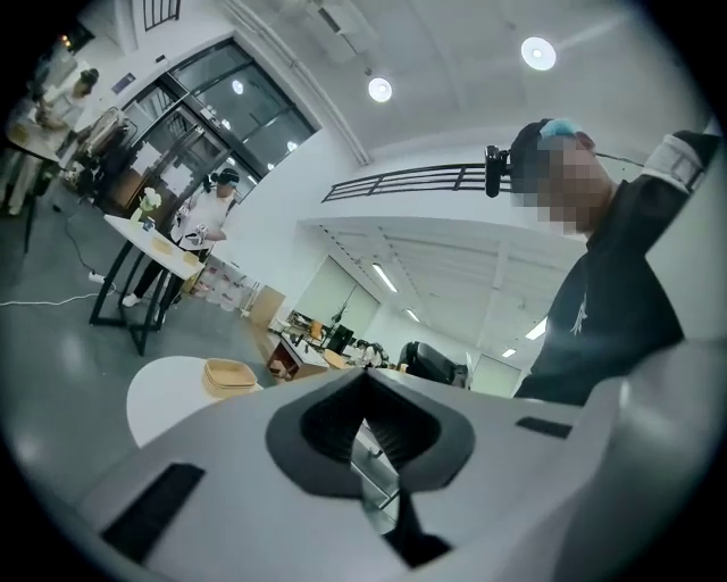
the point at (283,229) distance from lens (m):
3.46
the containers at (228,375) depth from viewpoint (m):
0.47
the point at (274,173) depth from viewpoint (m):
3.01
